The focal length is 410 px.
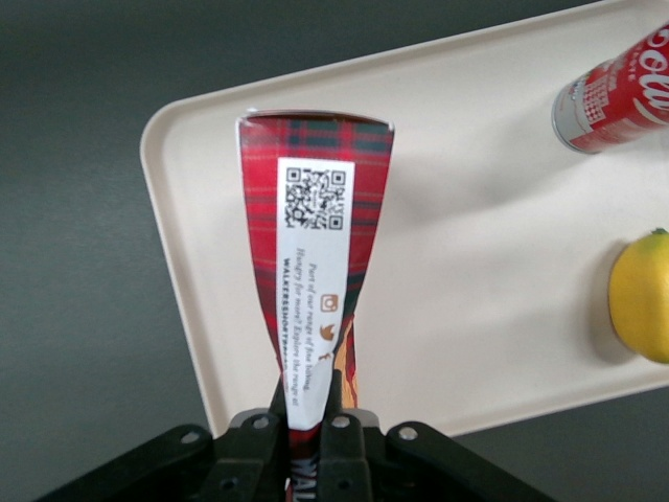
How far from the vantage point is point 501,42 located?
0.275 m

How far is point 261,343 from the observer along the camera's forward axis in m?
0.288

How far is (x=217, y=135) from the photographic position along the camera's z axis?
0.917 feet

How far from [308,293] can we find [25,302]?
284 millimetres

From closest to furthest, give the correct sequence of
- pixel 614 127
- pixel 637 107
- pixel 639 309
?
pixel 637 107, pixel 614 127, pixel 639 309

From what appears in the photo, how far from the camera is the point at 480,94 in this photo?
0.909ft

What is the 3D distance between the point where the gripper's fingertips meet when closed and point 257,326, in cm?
13.2

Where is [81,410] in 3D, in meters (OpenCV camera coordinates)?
(-0.186, 0.112, 0.292)

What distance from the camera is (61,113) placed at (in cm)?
28.0

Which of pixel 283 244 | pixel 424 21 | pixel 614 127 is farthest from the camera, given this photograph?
pixel 424 21

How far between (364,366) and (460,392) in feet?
0.236

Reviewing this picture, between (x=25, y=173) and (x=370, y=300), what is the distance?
0.847 ft

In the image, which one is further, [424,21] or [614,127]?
[424,21]

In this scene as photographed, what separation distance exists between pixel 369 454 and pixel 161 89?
274 mm

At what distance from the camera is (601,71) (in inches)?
9.04

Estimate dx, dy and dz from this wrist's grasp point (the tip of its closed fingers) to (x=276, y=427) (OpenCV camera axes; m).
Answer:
(-0.005, -0.004, -0.049)

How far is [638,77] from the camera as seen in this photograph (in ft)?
0.655

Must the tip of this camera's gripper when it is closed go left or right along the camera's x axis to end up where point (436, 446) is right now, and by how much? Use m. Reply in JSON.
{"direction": "right", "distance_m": 0.037}

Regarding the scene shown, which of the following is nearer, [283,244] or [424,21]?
[283,244]

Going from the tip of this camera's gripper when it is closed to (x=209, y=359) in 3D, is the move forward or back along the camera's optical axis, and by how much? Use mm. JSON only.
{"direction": "forward", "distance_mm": 124}

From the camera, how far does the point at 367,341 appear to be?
0.940 ft

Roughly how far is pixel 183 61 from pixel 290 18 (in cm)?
7.9

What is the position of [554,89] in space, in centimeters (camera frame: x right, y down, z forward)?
(14.9, -11.5, 27.6)

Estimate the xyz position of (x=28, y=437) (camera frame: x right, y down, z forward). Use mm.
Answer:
(-224, 132, 294)

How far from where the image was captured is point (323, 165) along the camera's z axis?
10.0 cm

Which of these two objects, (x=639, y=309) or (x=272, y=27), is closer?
(x=639, y=309)
